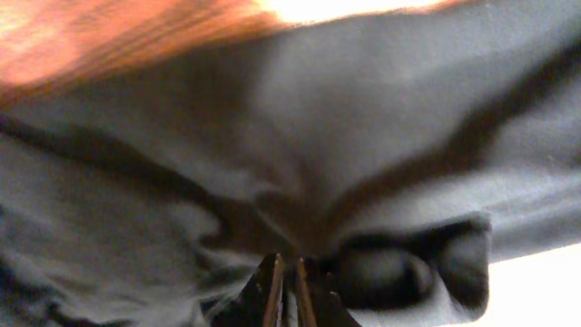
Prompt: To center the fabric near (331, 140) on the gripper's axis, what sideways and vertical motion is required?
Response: right: 1.6 cm / up: 3.1 cm

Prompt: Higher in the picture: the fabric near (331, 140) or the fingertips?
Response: the fabric near (331, 140)

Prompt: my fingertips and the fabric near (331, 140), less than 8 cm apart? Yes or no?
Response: yes

